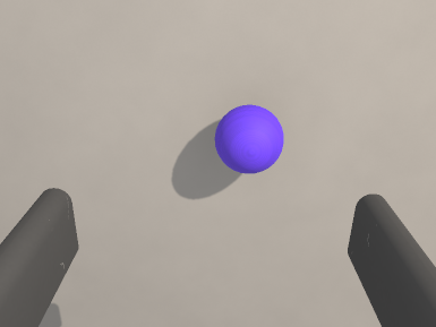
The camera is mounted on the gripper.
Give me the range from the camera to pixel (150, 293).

around 309 millimeters

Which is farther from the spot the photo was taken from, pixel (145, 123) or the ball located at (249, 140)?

pixel (145, 123)

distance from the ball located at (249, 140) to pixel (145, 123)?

around 73 millimeters

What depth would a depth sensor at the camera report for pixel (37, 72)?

around 242 millimeters

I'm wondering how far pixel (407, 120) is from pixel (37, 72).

around 224 millimeters

